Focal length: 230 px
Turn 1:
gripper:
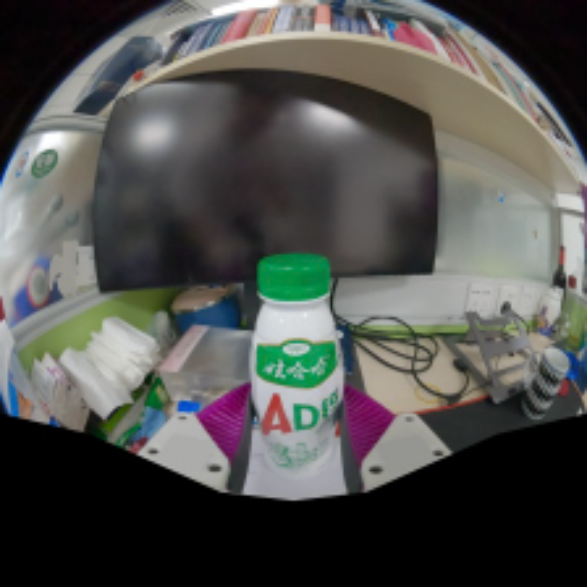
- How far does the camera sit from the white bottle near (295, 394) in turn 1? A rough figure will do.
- approximately 0.10 m
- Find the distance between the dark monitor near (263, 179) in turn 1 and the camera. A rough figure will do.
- approximately 0.27 m
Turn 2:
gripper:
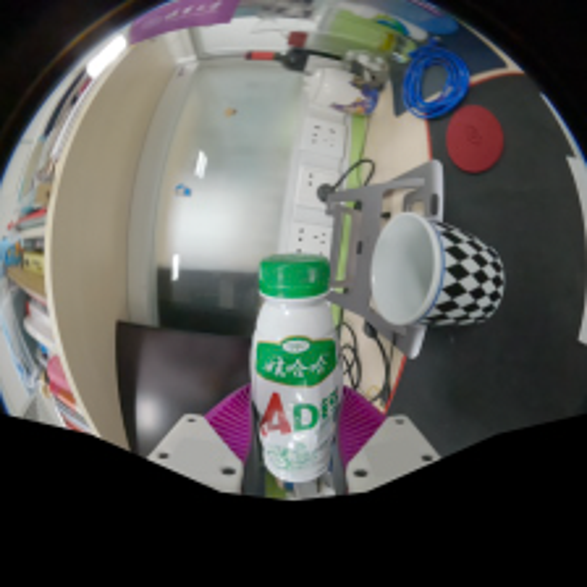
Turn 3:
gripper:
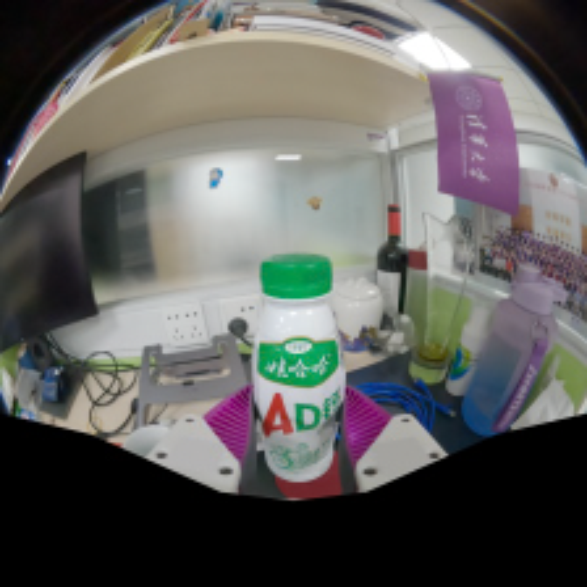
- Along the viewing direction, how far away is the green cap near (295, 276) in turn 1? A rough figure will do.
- approximately 0.09 m
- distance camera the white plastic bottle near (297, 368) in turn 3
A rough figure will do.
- approximately 0.10 m
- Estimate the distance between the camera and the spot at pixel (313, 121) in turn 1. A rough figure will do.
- approximately 0.26 m
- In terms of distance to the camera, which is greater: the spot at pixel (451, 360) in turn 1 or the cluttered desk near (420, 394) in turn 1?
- the spot at pixel (451, 360) in turn 1
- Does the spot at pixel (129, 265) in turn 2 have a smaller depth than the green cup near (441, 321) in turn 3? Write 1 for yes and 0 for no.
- 0
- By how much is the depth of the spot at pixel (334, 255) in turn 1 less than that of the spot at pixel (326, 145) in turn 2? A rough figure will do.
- 0.06 m
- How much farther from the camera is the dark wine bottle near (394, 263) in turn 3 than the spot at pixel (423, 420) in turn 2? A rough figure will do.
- 0.23 m
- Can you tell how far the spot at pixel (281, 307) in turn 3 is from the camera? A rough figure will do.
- approximately 0.10 m
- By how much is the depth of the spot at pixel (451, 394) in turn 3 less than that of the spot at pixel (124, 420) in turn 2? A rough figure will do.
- 0.05 m
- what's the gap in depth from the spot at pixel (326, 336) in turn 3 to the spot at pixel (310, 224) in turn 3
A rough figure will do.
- approximately 0.36 m
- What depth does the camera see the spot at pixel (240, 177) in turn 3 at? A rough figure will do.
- approximately 0.39 m
